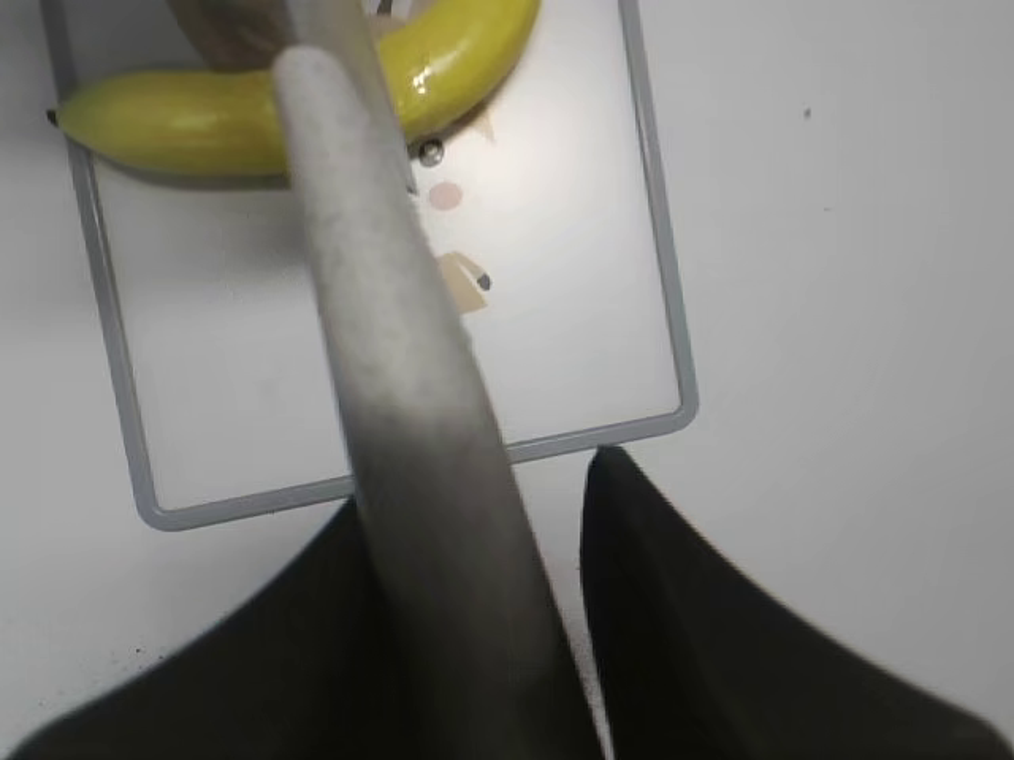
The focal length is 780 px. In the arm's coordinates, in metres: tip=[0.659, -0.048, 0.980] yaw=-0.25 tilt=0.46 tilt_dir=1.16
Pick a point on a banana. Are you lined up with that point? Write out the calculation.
Banana: pixel (163, 122)
Going straight down, the gripper lands at: (502, 514)
Offset right in the picture ≈ -0.098 m
Offset up in the picture ≈ 0.106 m
Picture right, in the arm's axes = (cos(yaw), sin(yaw)) = (cos(-0.25), sin(-0.25)) = (0.969, -0.247)
Picture up, in the arm's axes = (-sin(yaw), cos(yaw)) = (0.247, 0.969)
Move = offset right × picture right + offset up × picture up = -0.098 × (0.969, -0.247) + 0.106 × (0.247, 0.969) = (-0.069, 0.127) m
Target = tip + move = (0.659, -0.048) + (-0.069, 0.127) = (0.590, 0.079) m
Distance to move = √((-0.069)² + 0.127²) = 0.145 m
Lined up (within 0.02 m)? 0.145 ≥ 0.02, so no
